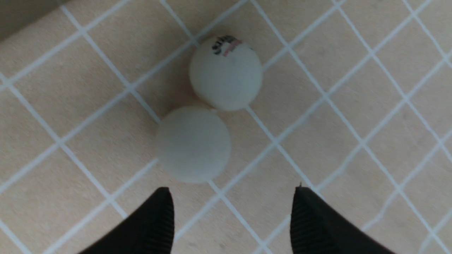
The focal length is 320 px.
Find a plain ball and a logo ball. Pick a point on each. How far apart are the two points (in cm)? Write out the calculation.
Plain ball: at (193, 144), depth ≈ 15.2 cm
Logo ball: at (226, 72), depth ≈ 15.9 cm
Gap in the image plane ≈ 3.9 cm
Depth gap = 15.9 - 15.2 = 0.7 cm
Distance = √(gap in the image plane² + depth gap²) = √(3.9² + 0.7²) = 4.0 cm
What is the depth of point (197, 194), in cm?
18.7
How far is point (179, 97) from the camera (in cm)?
19.0
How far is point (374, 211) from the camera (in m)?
0.212
